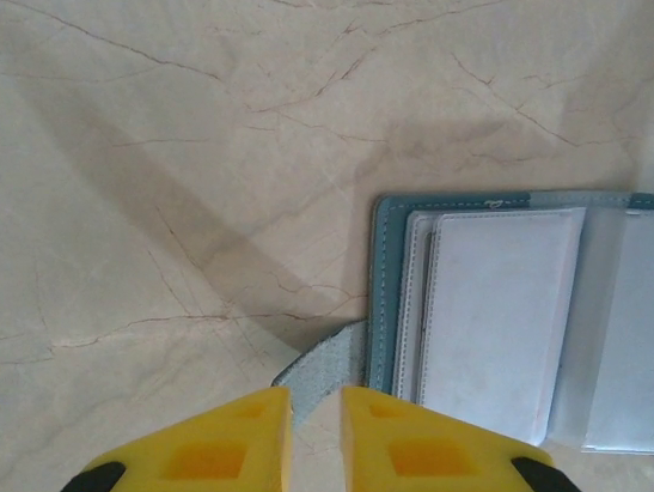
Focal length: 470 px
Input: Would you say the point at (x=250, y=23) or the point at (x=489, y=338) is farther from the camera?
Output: point at (x=489, y=338)
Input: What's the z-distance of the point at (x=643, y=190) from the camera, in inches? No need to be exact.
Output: 7
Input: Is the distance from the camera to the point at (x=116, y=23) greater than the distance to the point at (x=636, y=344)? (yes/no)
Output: no
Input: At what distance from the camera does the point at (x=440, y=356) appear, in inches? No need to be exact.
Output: 6
